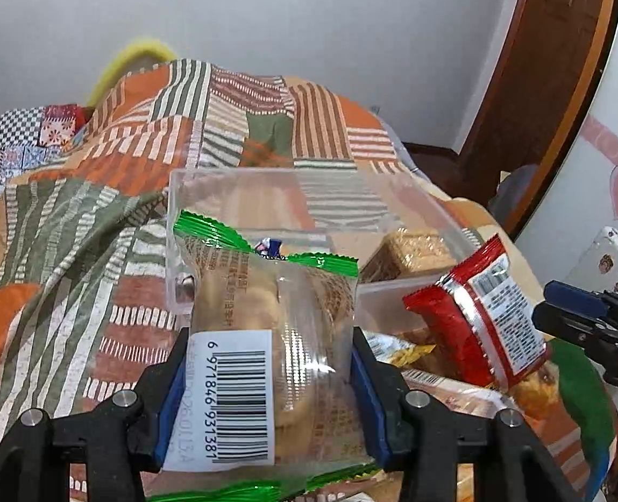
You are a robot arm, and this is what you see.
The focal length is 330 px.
**Camera-to-spot at pixel (299,433) range?**
80 mm

**Camera-to-spot at pixel (289,43) range?**
1361 mm

**Camera-to-spot at pixel (440,221) range?**
309 mm

**Camera-to-spot at pixel (397,411) range?**
75 mm

**Camera-to-spot at pixel (85,174) range?**
281 mm

**Camera-to-spot at pixel (215,341) range?**
87 mm

**The spot at pixel (56,202) is how far from the camera?**
250 mm

